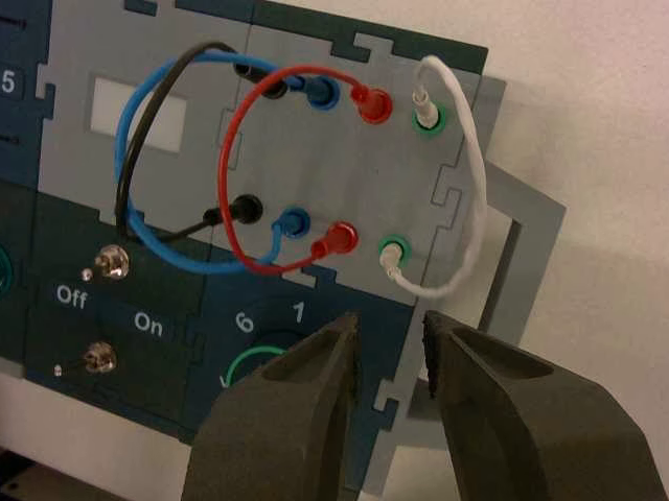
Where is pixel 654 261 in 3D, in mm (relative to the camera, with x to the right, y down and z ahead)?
(183, 6, 239)

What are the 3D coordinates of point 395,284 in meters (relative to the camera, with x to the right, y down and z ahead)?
(0.027, 0.015, 0.194)

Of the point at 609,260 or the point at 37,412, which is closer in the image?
the point at 609,260

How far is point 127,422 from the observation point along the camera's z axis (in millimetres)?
363

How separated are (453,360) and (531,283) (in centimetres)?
8.8

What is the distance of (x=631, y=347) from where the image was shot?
25.0 centimetres

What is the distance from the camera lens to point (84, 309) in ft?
0.794

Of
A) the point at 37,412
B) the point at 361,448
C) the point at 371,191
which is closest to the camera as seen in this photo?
the point at 371,191

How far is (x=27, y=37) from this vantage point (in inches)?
8.74

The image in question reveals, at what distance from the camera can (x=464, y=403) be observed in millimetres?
108

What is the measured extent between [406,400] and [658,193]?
181mm

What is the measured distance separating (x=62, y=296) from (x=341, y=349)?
0.202m

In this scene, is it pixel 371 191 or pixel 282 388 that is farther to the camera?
pixel 371 191

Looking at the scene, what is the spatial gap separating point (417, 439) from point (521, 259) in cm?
9.7

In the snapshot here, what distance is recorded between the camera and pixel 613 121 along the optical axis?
233mm

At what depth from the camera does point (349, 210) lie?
19.4cm

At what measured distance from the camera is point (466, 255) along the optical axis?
180 millimetres

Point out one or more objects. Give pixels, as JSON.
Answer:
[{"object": "red wire", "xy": [224, 162]}, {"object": "white wire", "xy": [480, 205]}]
